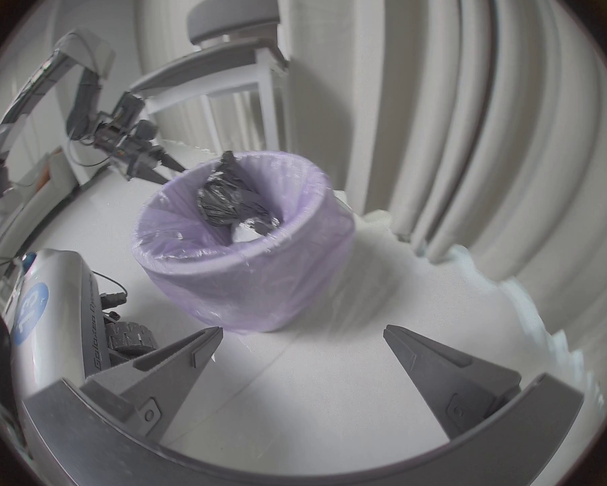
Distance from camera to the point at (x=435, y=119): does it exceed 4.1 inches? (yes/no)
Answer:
Yes
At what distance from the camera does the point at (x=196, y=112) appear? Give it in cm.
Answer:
Approximately 81.6 centimetres
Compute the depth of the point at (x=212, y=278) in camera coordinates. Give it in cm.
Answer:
Approximately 11.9 centimetres
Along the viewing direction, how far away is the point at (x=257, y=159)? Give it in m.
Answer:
Approximately 0.259 metres
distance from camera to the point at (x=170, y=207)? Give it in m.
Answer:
Approximately 0.205 metres
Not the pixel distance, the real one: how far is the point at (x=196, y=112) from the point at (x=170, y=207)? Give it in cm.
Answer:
Approximately 108.7 centimetres
